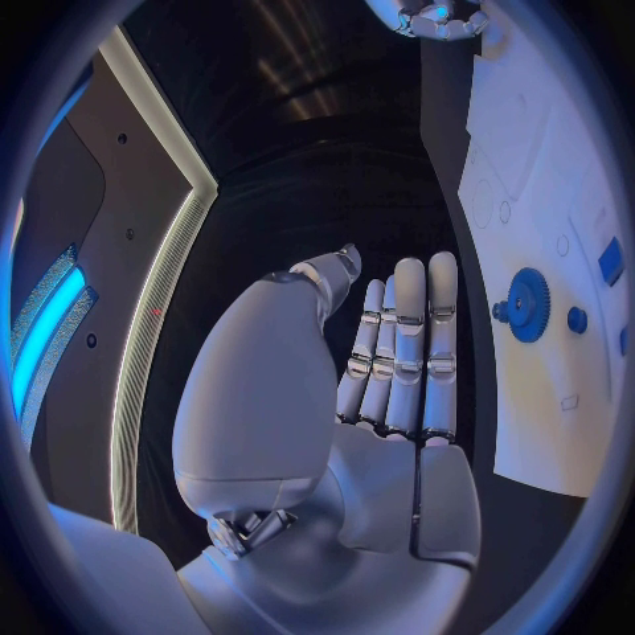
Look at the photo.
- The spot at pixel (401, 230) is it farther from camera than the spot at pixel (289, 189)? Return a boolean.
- false
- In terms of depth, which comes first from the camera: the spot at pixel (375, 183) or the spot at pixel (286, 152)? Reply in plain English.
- That would be the spot at pixel (375, 183).
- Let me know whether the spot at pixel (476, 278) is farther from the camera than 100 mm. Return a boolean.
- true
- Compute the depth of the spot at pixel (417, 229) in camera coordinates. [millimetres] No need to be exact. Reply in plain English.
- Looks like 683 mm.
